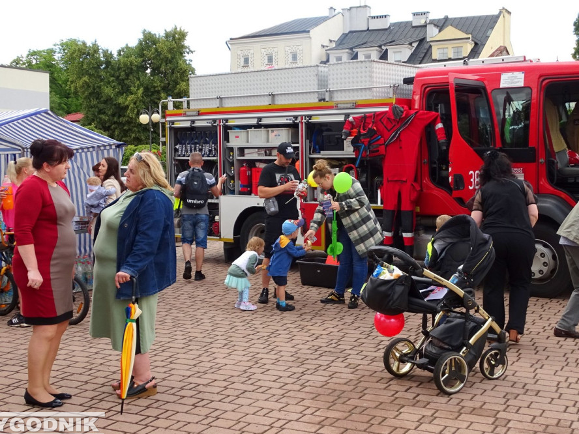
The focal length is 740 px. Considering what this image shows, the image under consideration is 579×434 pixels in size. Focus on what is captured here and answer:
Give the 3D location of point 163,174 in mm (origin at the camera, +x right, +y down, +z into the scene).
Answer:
(-950, -318, 5623)

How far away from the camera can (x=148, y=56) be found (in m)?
52.5

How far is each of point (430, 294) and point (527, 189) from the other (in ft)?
5.63

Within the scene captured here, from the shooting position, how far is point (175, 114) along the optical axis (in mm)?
12985

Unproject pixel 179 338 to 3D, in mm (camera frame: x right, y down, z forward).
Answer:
(-1112, 1231, 7540)

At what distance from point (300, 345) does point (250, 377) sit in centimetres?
119

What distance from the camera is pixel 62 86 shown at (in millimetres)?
76891

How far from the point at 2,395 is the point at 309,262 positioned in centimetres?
529

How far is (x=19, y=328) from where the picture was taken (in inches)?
316

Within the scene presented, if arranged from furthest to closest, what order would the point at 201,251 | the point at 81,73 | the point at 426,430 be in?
the point at 81,73, the point at 201,251, the point at 426,430

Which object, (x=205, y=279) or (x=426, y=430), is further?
(x=205, y=279)

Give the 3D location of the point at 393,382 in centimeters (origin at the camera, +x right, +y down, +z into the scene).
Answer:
(83, 133, 594)

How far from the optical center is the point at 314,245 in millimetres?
11134

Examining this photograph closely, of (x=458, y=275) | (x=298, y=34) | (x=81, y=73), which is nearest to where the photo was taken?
(x=458, y=275)

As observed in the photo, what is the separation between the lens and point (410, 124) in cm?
984

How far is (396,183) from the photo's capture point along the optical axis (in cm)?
996

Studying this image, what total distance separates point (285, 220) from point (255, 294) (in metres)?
1.22

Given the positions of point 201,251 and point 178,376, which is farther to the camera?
point 201,251

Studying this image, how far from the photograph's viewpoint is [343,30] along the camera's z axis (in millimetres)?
68029

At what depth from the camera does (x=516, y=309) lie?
22.8 feet

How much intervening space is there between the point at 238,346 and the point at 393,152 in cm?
393

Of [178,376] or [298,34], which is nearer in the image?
[178,376]

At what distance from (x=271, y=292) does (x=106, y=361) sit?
3755mm
